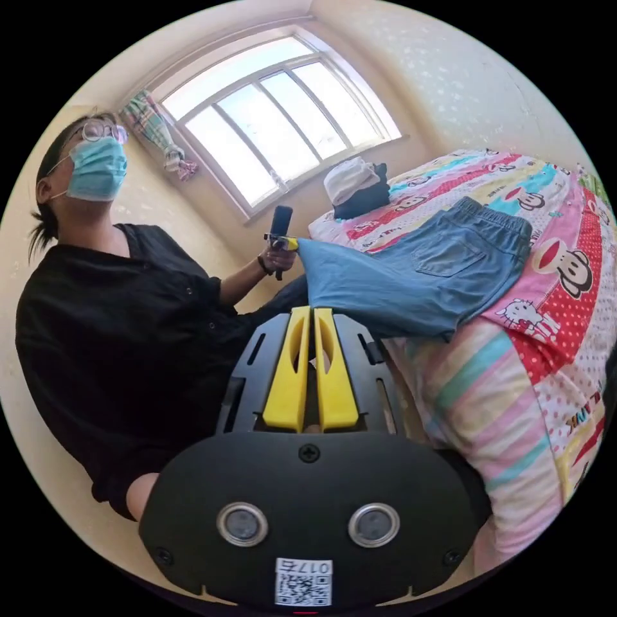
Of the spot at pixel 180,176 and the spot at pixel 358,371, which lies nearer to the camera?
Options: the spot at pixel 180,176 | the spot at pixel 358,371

the spot at pixel 358,371

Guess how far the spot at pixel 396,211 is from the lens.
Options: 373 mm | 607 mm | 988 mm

607 mm

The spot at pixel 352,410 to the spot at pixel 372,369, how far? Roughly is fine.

22 mm

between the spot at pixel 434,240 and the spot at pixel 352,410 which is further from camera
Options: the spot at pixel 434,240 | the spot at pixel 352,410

the spot at pixel 434,240

